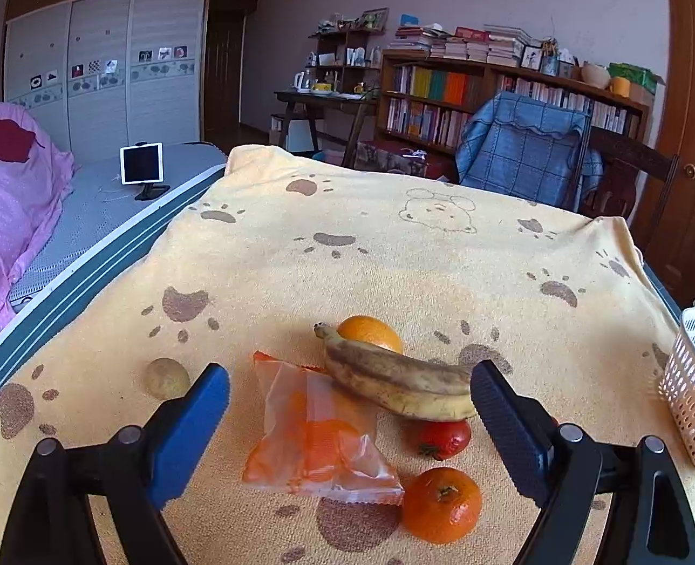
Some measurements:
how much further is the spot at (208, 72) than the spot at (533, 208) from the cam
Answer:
Approx. 3.668 m
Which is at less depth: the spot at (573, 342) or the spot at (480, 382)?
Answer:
The spot at (480, 382)
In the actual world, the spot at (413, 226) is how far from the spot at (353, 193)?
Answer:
Approx. 0.100 m
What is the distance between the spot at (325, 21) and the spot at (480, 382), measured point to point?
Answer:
Approx. 3.200 m
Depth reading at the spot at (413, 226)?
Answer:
Approx. 0.373 m
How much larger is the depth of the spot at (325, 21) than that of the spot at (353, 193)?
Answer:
Approx. 1.846 m
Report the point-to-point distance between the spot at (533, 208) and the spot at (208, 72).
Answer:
Approx. 5.436 m
